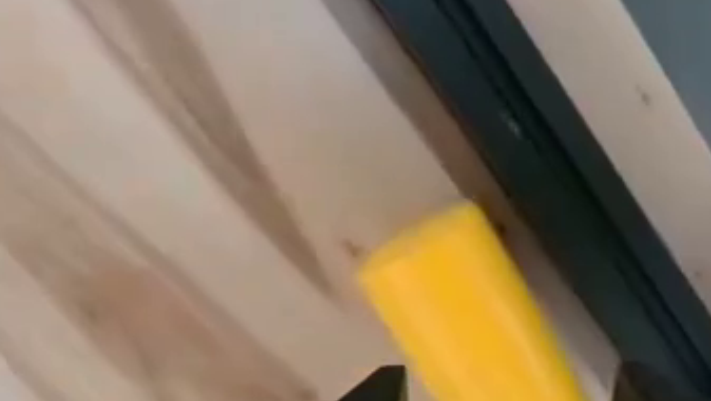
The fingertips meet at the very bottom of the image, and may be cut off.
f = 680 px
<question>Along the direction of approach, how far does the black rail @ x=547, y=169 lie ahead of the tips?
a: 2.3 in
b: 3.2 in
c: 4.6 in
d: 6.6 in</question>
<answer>a</answer>
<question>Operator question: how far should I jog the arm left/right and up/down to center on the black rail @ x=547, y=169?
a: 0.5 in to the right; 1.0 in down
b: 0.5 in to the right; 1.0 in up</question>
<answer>b</answer>
